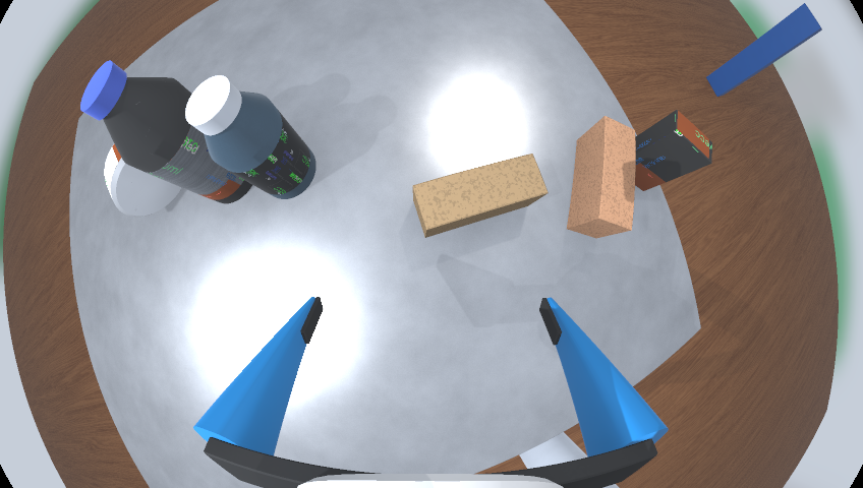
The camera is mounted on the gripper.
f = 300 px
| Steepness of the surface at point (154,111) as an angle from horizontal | 61 deg |
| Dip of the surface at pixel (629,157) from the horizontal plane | 1 deg |
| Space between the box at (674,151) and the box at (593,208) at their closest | 0.8 centimeters |
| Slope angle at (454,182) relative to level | 0 deg |
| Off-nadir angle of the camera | 6 deg |
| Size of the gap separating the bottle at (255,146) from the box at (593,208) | 20.9 centimeters |
